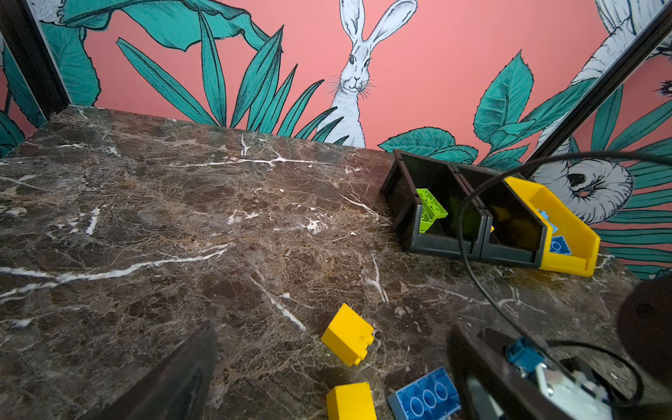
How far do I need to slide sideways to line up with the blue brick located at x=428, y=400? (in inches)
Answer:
Should be 3.8 inches to the right.
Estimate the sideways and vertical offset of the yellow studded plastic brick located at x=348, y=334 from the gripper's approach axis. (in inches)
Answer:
Shift 0.8 inches to the right and 4.9 inches down.
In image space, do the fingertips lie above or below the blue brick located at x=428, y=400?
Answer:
The fingertips appear above the blue brick located at x=428, y=400 in the image.
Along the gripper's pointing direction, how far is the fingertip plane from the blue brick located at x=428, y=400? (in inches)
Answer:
2.3 inches or so.
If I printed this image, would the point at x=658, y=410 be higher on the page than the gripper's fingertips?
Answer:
No.
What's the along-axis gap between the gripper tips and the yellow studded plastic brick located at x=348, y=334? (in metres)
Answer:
0.091 metres forward.
